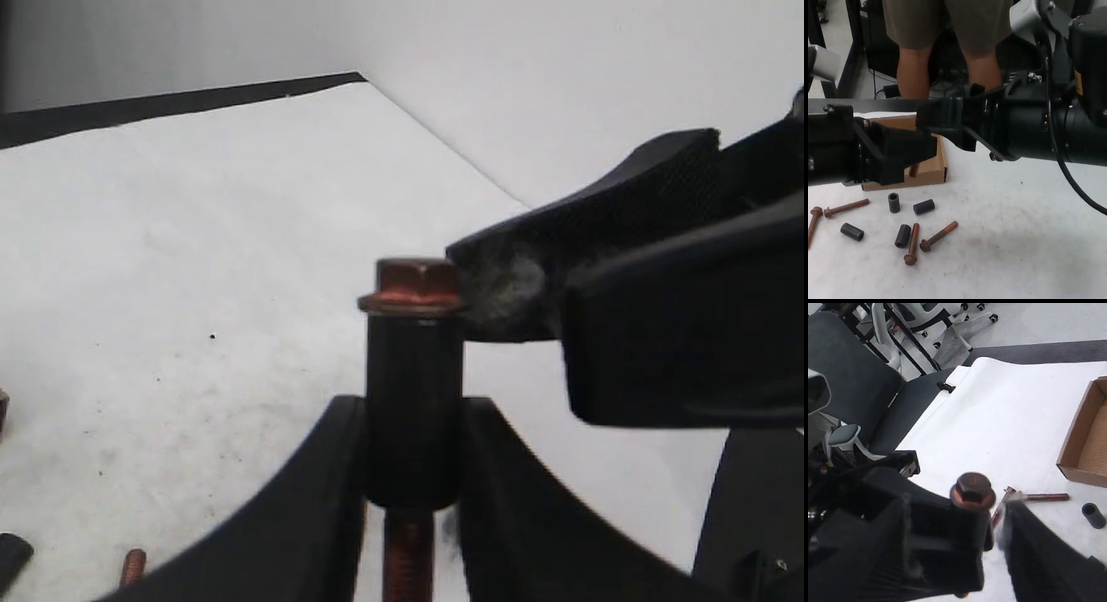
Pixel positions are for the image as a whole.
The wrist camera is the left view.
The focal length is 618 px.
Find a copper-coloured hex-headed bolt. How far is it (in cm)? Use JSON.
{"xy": [415, 286], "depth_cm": 10.9}
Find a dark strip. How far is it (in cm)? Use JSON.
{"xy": [177, 106], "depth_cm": 60.6}
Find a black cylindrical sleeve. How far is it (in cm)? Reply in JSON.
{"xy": [413, 378], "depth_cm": 10.4}
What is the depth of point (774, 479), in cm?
60.9
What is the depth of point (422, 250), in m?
0.61
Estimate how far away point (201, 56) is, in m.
1.01
